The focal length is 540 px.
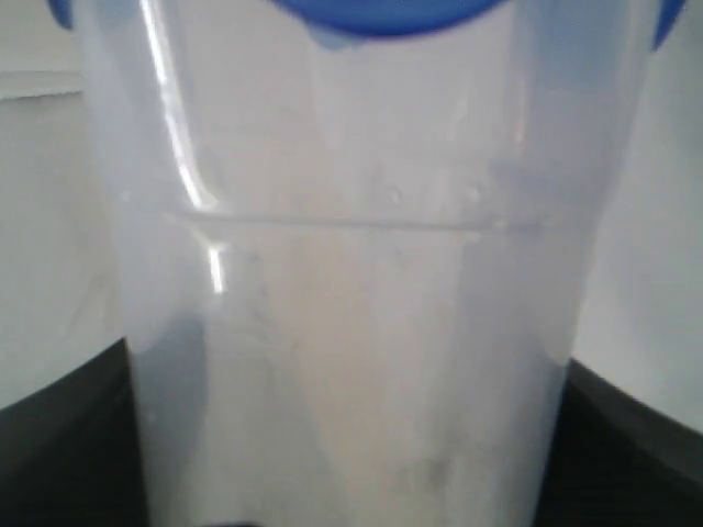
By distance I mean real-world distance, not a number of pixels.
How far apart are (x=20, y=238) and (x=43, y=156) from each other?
84mm

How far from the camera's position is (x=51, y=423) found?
7.4 centimetres

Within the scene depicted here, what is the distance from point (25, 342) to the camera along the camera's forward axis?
16.89 inches

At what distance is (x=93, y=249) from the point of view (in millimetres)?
477

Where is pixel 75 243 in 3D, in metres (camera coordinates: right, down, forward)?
(-0.238, 0.003, 0.474)

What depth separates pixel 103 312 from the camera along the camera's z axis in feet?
1.499

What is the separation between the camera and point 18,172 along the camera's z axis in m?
0.484

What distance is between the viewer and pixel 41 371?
42.3cm

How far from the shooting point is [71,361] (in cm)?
43.4

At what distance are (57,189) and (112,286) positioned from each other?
0.344ft

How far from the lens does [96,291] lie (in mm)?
462

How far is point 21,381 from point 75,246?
0.118 metres

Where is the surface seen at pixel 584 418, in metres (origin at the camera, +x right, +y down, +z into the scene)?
(0.038, 0.029, 0.087)

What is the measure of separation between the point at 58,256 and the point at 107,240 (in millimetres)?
40
